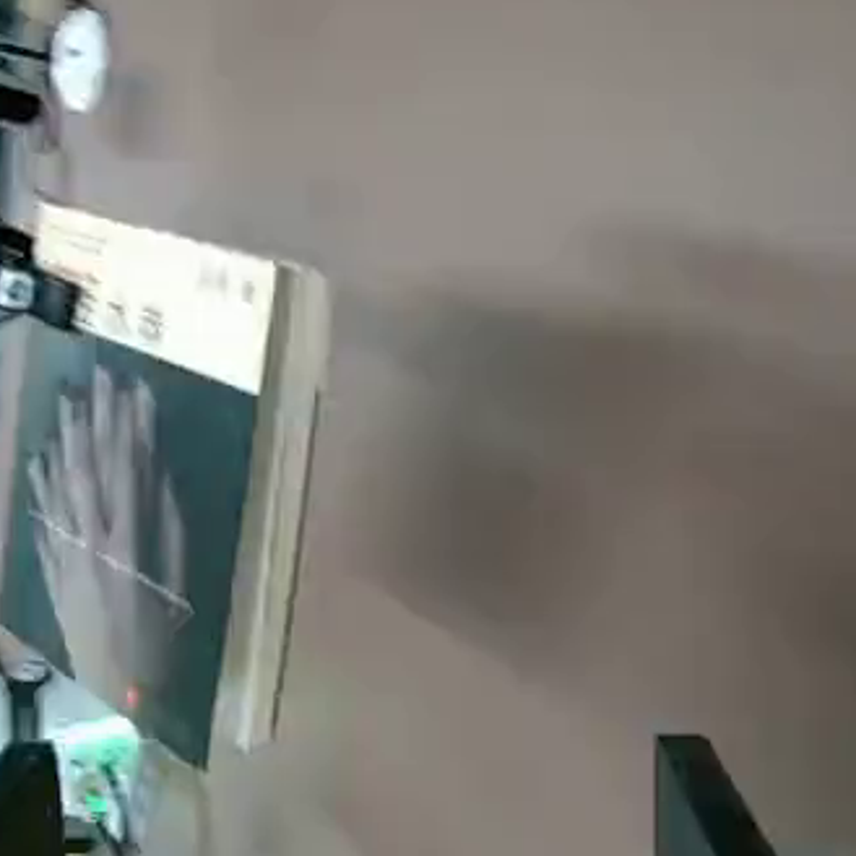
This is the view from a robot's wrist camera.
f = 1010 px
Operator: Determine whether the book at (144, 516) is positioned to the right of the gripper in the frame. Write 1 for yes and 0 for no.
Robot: 0
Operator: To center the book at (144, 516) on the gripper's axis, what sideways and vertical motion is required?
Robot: 11.2 cm left; 3.2 cm down
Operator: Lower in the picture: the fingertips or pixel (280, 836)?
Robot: pixel (280, 836)
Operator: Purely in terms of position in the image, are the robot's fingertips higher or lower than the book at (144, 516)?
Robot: lower
